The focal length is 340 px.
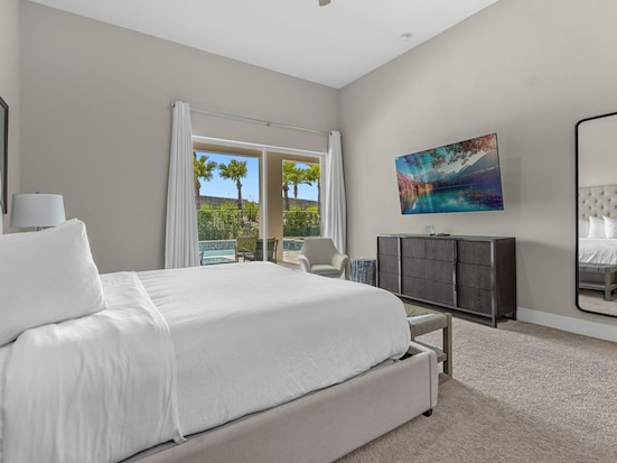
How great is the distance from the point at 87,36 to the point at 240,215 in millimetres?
2715

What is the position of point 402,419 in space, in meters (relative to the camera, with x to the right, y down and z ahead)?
(0.47, 0.94, 1.66)

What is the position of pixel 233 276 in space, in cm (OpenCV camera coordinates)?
(-52, 31, 238)

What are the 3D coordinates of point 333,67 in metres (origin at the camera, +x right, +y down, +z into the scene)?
(0.38, -2.47, 5.07)

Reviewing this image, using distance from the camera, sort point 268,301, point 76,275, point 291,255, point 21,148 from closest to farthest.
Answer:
point 76,275 < point 268,301 < point 21,148 < point 291,255

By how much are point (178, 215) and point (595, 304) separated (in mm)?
4488

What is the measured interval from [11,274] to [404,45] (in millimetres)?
4765

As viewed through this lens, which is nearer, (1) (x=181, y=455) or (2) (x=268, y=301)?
(1) (x=181, y=455)

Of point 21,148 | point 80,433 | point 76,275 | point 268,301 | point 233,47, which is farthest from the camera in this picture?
point 233,47

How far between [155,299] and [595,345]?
133 inches

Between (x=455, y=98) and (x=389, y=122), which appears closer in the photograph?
(x=455, y=98)

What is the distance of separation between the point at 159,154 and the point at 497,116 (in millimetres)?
4016

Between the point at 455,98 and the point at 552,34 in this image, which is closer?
the point at 552,34

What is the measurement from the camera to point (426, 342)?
288cm

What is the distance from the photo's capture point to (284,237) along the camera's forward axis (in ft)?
17.9

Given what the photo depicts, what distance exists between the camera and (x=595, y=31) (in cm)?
286

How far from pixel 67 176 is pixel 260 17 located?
9.13ft

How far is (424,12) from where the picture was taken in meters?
3.70

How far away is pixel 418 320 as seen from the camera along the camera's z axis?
2065mm

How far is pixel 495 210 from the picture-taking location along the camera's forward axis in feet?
11.6

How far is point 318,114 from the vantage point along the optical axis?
5643 millimetres

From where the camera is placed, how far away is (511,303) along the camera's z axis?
3417mm

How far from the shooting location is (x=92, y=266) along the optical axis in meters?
1.49
